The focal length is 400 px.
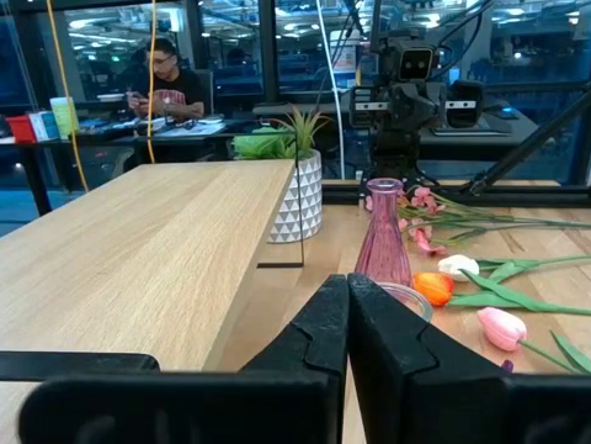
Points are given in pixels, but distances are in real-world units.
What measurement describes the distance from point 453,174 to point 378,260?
0.730 m

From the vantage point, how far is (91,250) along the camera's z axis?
262 millimetres

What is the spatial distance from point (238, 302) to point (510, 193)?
70.8 cm

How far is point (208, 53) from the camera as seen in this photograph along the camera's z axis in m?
3.355

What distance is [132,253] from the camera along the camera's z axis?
0.836ft

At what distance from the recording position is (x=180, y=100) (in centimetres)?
287.8

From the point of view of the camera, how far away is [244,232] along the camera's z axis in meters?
0.280

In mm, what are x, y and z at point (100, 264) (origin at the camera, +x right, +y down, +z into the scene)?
(-117, 26, 241)

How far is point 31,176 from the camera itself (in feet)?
9.340

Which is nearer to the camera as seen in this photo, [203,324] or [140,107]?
[203,324]

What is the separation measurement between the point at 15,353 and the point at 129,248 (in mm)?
106

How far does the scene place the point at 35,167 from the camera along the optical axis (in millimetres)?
2842

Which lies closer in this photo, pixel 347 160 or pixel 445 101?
pixel 445 101

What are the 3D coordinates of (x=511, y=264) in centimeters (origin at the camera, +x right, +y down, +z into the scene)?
(27.1, 5.3, 49.0)

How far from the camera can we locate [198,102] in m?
2.999

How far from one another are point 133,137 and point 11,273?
7.140 feet

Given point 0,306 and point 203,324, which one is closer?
point 203,324

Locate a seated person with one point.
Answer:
(160, 85)
